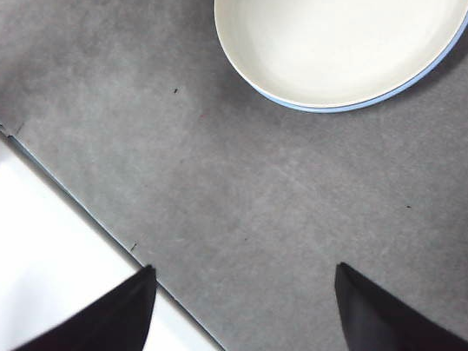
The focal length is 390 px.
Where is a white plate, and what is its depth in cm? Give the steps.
Location: (341, 32)
Endpoints: (220, 44), (454, 44)
Size in pixels = 454 - 220 = 234 px
Actual size ~ 18.1 cm
Distance from the camera = focal length * actual size / size in pixels = 390 * 18.1 / 234 = 30.2 cm
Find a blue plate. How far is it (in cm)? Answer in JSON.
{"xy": [446, 52], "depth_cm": 27.4}
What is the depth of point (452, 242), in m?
0.27
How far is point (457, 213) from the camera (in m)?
0.28
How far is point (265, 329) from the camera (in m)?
0.31
